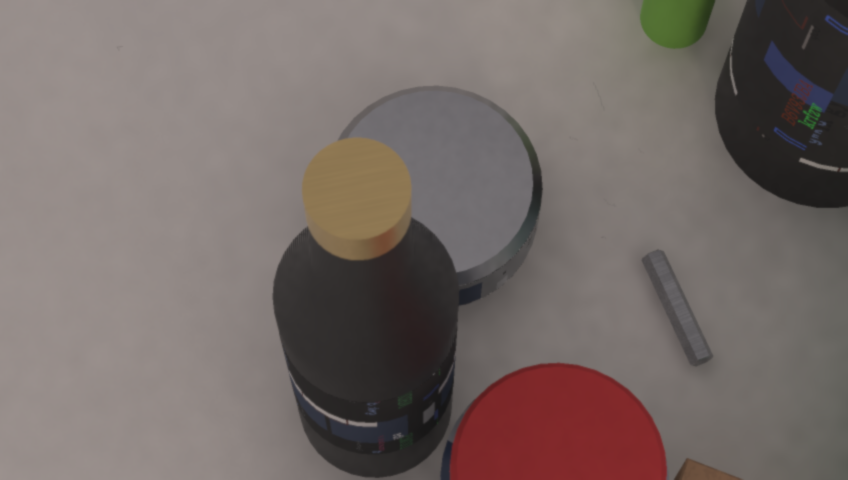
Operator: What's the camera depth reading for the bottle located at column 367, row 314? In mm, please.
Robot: Roughly 551 millimetres.
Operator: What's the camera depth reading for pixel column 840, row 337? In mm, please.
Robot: Roughly 728 millimetres.
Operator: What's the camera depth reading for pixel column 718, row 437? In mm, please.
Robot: Roughly 714 millimetres.
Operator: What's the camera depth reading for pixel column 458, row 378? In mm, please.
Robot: Roughly 722 millimetres.
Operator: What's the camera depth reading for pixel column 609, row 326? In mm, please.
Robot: Roughly 730 millimetres.
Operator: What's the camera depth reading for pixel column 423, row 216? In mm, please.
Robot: Roughly 708 millimetres.
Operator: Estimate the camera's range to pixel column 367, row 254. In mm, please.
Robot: Roughly 508 millimetres.
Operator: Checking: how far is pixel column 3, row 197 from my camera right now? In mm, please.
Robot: Roughly 747 millimetres.
